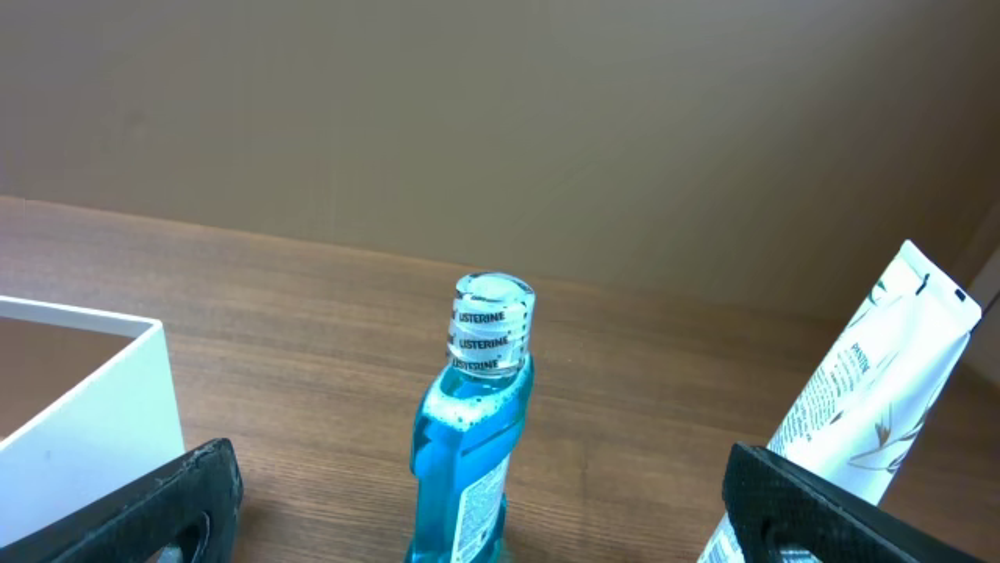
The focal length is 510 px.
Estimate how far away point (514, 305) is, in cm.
18.6
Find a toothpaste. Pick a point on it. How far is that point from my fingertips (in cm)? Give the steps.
Where the fingertips would meet: at (494, 466), depth ≈ 9.5 cm
Toothpaste: at (855, 419), depth ≈ 18.5 cm
Ahead = object depth − fingertip depth = 18.5 − 9.5 = 9.0 cm
Right of the fingertips ≈ 13.3 cm
Down from the fingertips ≈ 1.7 cm
Distance = √(ahead² + right² + down²) = √(9.0² + 13.3² + 1.7²) = 16.1 cm
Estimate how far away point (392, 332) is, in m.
0.477
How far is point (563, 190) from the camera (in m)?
0.589
